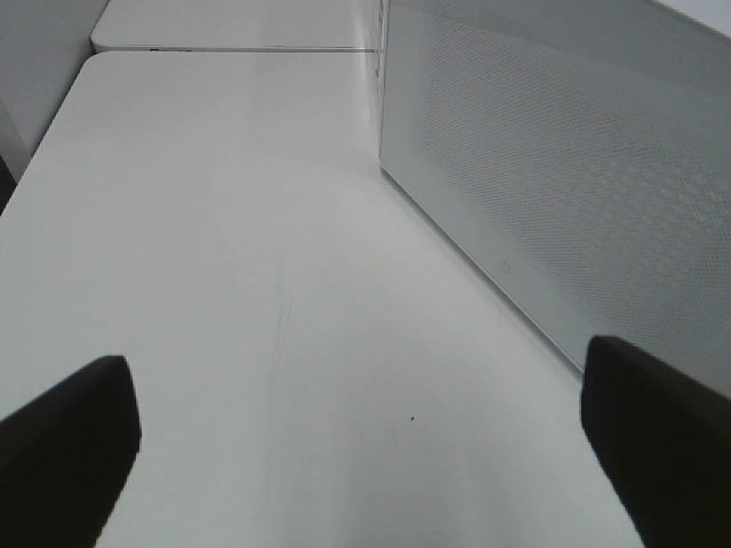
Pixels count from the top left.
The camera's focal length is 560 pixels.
depth check: the surface at (540,222) vs the surface at (136,313), which is farther
Tell me briefly.

That's the surface at (136,313).

Need to know the nearer one: the surface at (66,158) or the white perforated microwave panel at (549,171). Tell me briefly.

The white perforated microwave panel at (549,171), I think.

Measured from the camera, is the surface at (151,123) farther than the surface at (56,435)?

Yes

How far is the white perforated microwave panel at (549,171) away from the surface at (66,158)? Tell me briefly.

They're about 46.2 cm apart.

Roughly how far is the surface at (136,313) from the surface at (151,123) in the actual scene? Tell me briefly.

24.9 cm

Next: depth of the surface at (263,319) minus depth of the surface at (663,293). Tell me briefly.

Around 12.4 cm, I think.

